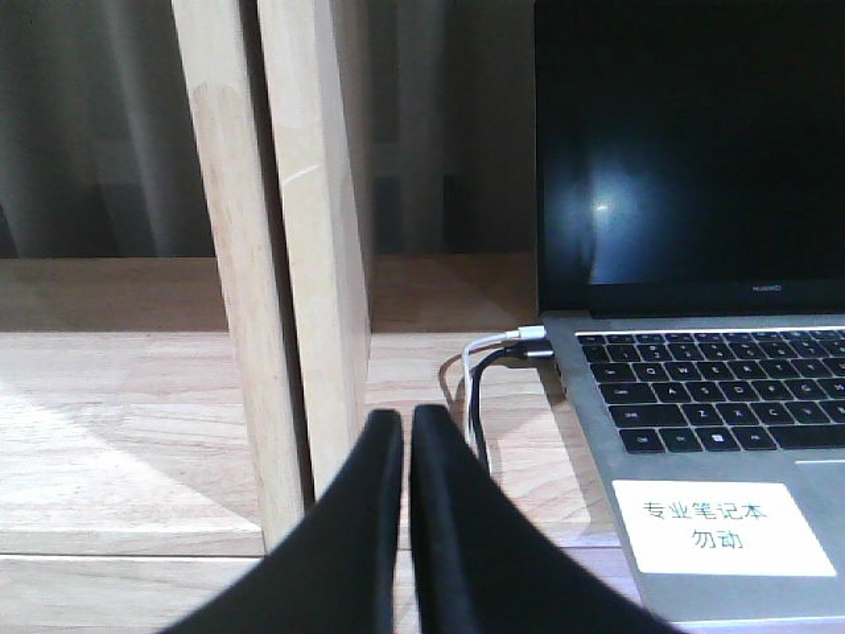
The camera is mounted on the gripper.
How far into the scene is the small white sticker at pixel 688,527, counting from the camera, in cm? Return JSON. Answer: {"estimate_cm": 29}
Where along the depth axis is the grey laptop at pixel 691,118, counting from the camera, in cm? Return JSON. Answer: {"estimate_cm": 43}
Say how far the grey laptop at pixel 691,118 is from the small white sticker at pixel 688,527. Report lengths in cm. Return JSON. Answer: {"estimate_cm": 27}
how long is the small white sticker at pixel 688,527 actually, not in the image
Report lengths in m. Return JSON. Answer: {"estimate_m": 0.08}
